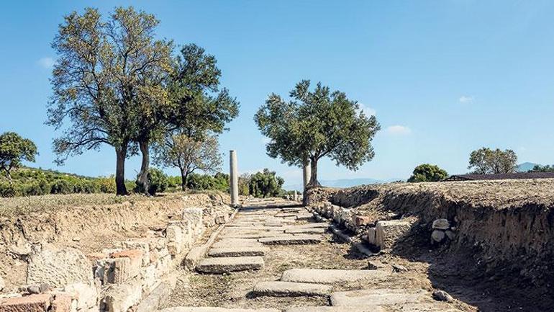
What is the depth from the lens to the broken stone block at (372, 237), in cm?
837.5
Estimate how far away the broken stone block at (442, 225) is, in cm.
741.4
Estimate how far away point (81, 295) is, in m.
3.99
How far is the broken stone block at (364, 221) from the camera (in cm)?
996.1
